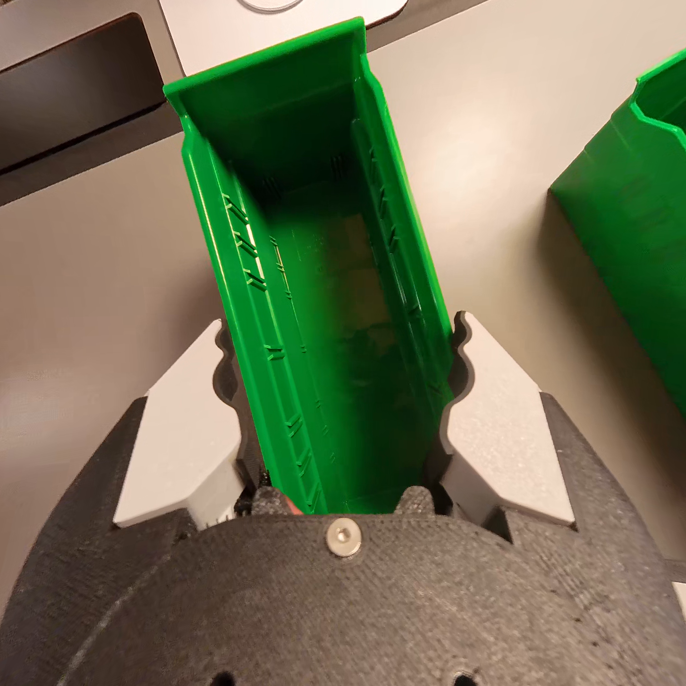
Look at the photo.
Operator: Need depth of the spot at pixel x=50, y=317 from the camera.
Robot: About 28.9 cm.
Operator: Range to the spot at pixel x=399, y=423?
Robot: About 22.7 cm.
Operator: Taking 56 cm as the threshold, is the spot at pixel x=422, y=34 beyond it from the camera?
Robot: No.
